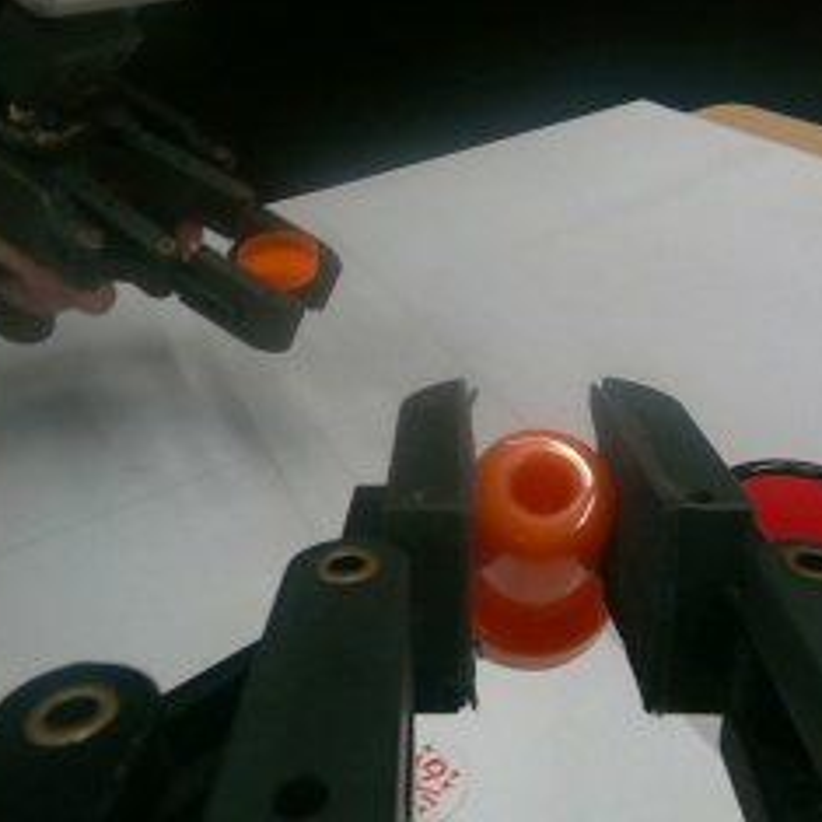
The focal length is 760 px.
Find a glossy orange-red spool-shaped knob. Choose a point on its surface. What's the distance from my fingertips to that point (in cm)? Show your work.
Where the fingertips would meet: pixel (526, 459), depth: about 11.2 cm
Glossy orange-red spool-shaped knob: pixel (543, 480), depth: about 8.4 cm
Ahead = object depth - fingertip depth = 8.4 - 11.2 = -2.8 cm
Right of the fingertips: about 0.0 cm
Down from the fingertips: about 0.0 cm
Straight-line distance = sqrt(ahead^2 + right^2 + down^2) = sqrt((-2.8)^2 + 0.0^2 + 0.0^2) = 2.8 cm
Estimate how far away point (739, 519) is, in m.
0.067
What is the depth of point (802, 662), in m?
0.053
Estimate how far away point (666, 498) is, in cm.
6.8
